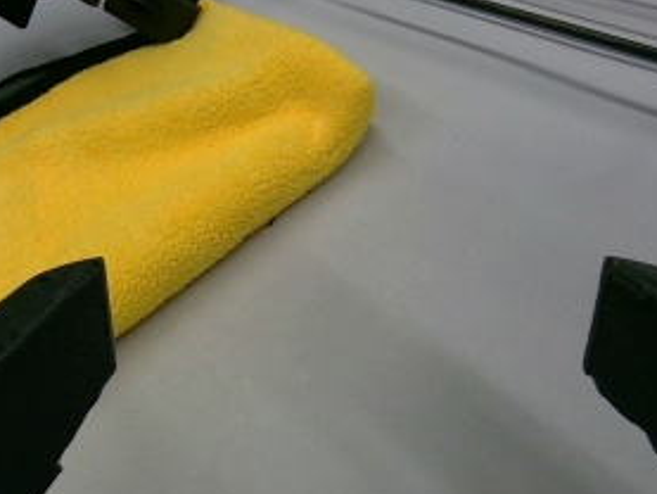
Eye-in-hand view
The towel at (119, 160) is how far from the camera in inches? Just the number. 7.6
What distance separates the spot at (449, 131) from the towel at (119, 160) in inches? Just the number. 5.0
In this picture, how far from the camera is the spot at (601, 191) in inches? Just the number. 6.8
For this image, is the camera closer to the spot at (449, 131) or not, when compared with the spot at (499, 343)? no
